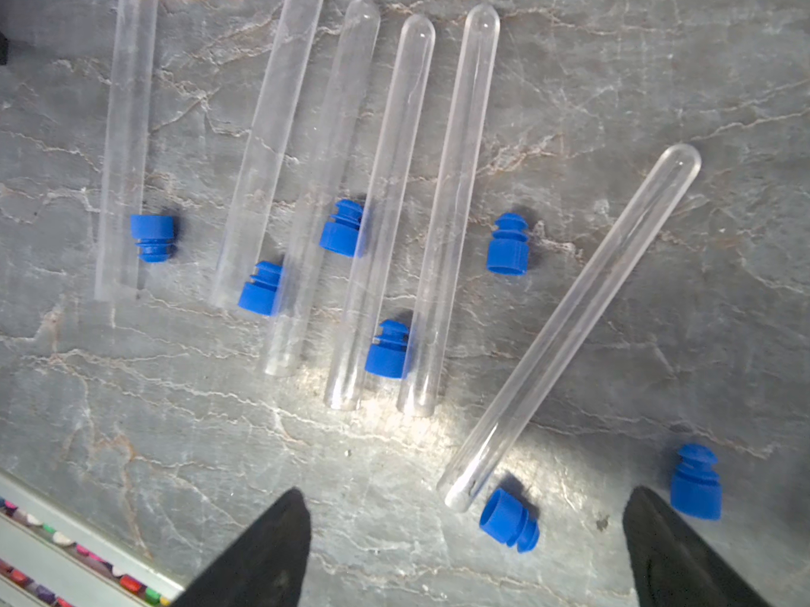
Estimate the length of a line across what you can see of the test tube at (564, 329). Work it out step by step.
Actual span ~ 15.9 cm
Opposite edges: (446, 503), (691, 146)
Span in the image = sqrt((691 - 446)**2 + (503 - 146)**2) = 433 px
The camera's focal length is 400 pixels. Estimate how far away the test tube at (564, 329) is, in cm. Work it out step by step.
Depth = focal length * actual span / span in the image = 400 * 15.9 / 433 = 14.7 cm
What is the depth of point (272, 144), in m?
0.182
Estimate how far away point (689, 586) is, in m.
0.068
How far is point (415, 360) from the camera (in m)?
0.163
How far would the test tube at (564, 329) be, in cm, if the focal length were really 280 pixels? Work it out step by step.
Depth = focal length * actual span / span in the image = 280 * 15.9 / 433 = 10.3 cm
